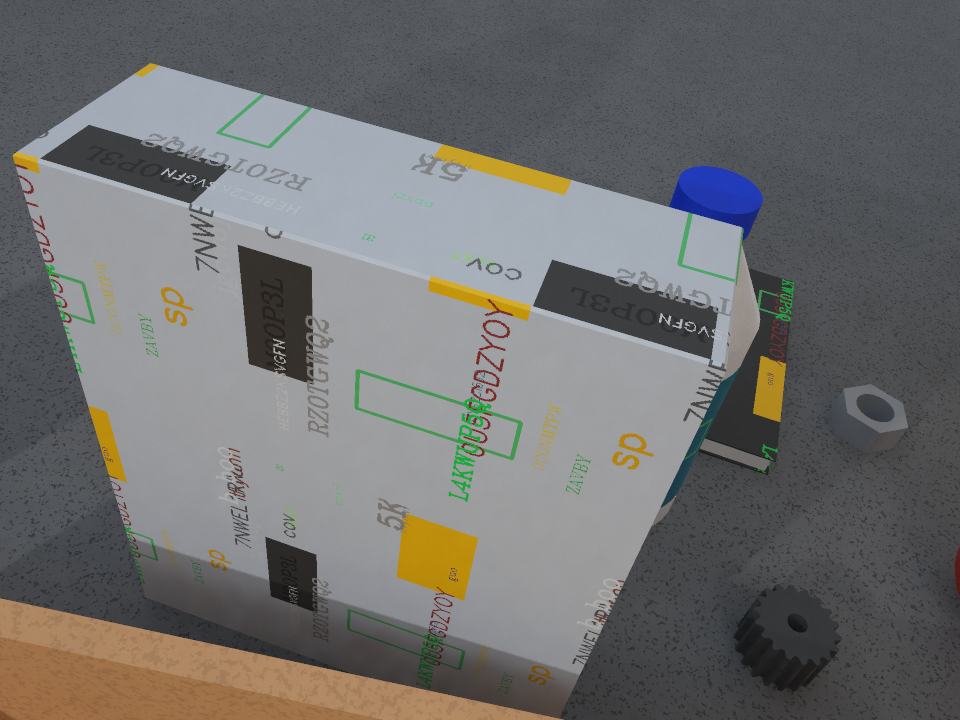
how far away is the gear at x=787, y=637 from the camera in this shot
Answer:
About 32.5 centimeters from the camera.
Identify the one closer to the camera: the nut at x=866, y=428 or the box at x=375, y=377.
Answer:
The box, I think.
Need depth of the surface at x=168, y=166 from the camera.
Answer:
19.2 centimeters, roughly.
